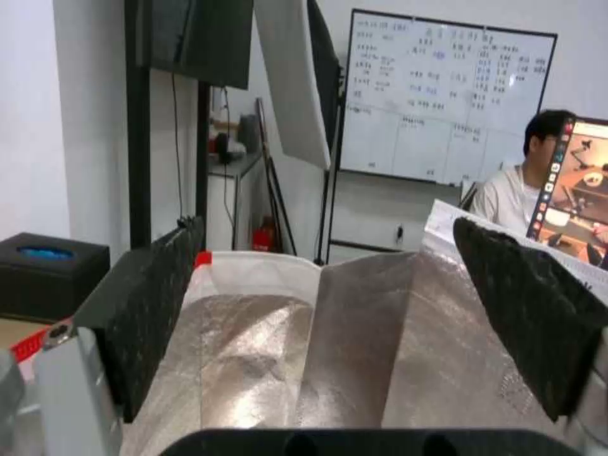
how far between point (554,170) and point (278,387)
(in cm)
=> 120.4
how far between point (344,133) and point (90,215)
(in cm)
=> 221.0
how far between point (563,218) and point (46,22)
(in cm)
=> 148.3
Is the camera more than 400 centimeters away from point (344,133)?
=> Nope
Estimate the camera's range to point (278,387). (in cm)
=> 30.6
